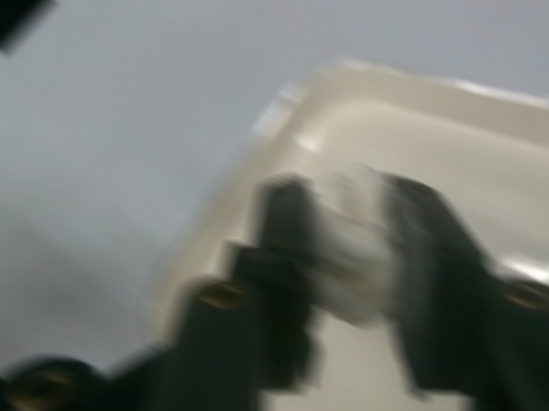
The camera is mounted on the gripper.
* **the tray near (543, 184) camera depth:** 6.8 inches.
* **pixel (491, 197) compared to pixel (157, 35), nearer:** Pixel (491, 197).
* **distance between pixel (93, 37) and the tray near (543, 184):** 13.0 inches.
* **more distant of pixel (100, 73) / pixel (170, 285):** Pixel (100, 73).
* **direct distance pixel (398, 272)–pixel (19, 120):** 13.5 inches.
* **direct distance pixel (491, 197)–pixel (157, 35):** 9.9 inches.
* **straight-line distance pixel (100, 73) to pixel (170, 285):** 7.9 inches.
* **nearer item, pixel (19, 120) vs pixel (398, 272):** Pixel (398, 272).
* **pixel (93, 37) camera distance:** 14.7 inches.
